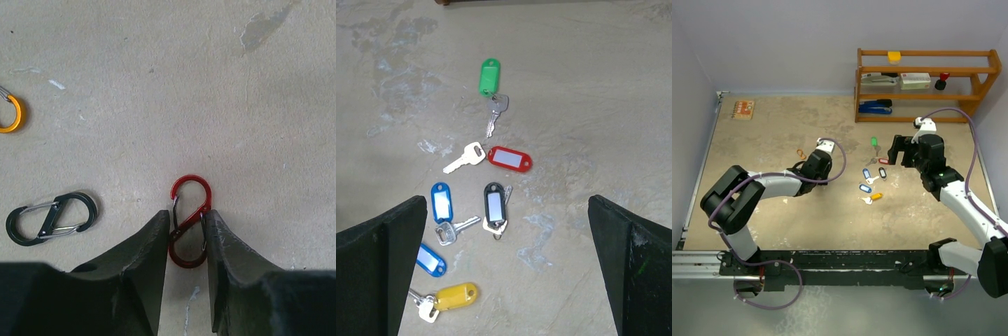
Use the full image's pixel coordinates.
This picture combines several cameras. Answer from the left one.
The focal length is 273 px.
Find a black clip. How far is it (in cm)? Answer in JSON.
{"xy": [50, 219], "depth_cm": 14.6}
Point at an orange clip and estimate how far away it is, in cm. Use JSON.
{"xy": [0, 111], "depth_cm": 15.0}
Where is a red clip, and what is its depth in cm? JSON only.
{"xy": [186, 225], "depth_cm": 15.1}
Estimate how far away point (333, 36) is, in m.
0.148
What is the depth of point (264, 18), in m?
0.148
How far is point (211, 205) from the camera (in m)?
0.152
